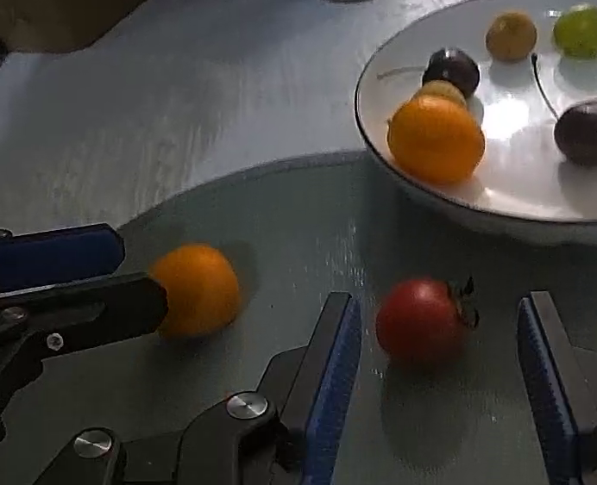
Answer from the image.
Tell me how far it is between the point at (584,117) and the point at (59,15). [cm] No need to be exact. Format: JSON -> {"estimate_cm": 43}
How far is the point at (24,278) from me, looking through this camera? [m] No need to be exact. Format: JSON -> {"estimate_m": 0.18}
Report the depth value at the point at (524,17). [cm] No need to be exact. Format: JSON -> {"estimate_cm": 23}
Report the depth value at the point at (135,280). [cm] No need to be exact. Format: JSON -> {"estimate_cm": 16}
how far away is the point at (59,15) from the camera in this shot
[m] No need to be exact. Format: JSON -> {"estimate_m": 0.41}
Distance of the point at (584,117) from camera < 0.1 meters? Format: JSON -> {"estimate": false}
